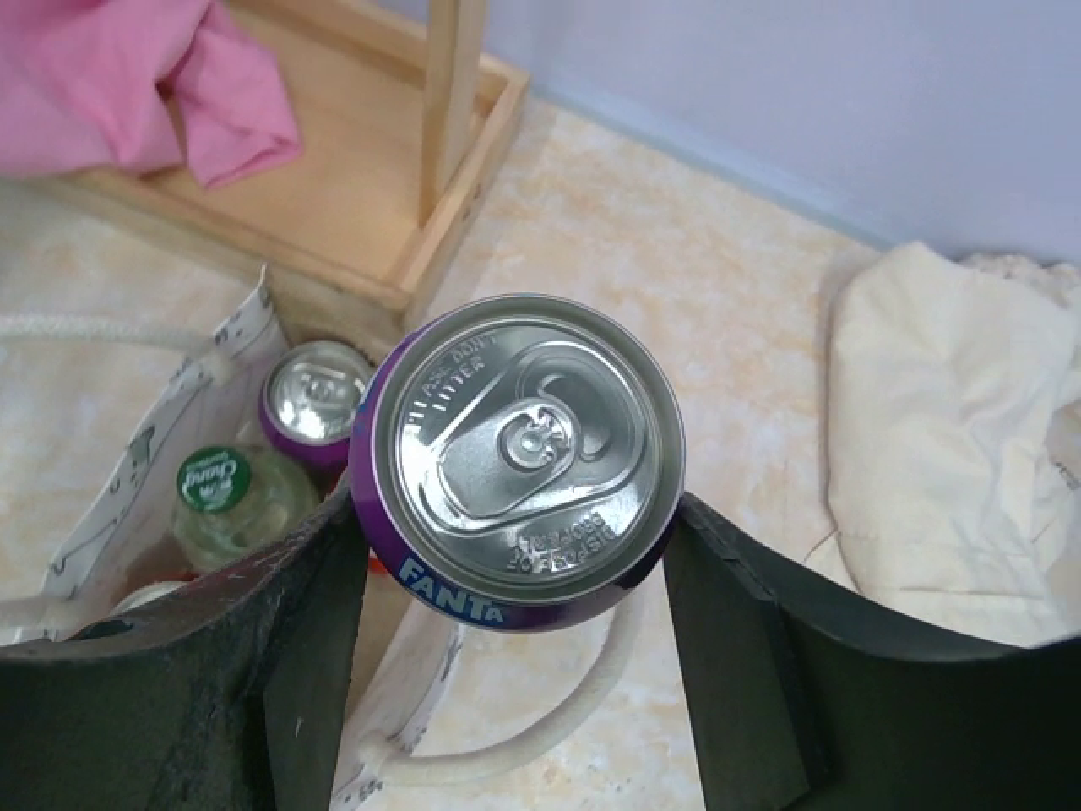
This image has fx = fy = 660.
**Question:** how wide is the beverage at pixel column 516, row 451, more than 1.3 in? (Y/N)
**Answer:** Y

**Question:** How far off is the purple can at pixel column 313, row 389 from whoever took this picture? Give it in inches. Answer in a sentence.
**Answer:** From the lens, the purple can at pixel column 313, row 389 is about 13.0 in away.

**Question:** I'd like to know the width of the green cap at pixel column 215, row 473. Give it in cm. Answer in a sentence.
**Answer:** The green cap at pixel column 215, row 473 has a width of 2.6 cm.

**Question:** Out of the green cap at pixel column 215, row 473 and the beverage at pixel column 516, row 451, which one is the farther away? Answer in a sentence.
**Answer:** For the green cap at pixel column 215, row 473 versus the beverage at pixel column 516, row 451, the deeper object is the green cap.

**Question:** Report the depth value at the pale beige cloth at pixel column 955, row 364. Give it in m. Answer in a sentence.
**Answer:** The range from the camera to the pale beige cloth at pixel column 955, row 364 is 0.501 m.

